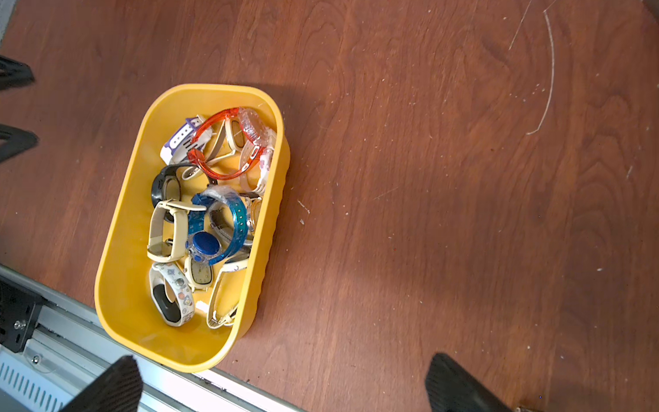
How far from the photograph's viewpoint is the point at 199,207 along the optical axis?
26.5 centimetres

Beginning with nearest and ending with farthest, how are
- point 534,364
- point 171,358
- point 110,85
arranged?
1. point 171,358
2. point 534,364
3. point 110,85

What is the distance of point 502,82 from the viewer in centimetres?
30.7

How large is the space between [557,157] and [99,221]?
498 mm

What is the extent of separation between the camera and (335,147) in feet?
1.035

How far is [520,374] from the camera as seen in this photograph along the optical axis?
257mm

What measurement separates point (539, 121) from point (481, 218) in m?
0.097

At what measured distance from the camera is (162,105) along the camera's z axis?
0.292 meters

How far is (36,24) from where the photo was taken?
1.418 ft

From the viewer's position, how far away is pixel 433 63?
32.0 centimetres

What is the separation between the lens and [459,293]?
0.899ft

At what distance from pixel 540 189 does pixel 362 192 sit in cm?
14.9

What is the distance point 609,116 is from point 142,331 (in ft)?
1.516

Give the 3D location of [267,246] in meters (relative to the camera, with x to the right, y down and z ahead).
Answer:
(-0.061, 0.037, 0.275)

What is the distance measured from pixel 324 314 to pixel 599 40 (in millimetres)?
339

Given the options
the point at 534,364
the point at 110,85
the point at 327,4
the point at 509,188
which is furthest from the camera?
the point at 110,85

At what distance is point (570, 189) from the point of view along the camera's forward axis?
11.04 inches

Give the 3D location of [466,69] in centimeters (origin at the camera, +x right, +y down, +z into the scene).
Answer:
(13.3, -12.6, 31.4)

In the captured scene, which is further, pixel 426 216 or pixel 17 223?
pixel 17 223

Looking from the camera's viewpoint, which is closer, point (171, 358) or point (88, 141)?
point (171, 358)

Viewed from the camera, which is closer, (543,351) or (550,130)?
(543,351)

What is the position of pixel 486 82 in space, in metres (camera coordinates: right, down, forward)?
(0.148, -0.111, 0.309)

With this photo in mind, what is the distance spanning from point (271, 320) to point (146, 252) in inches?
6.30
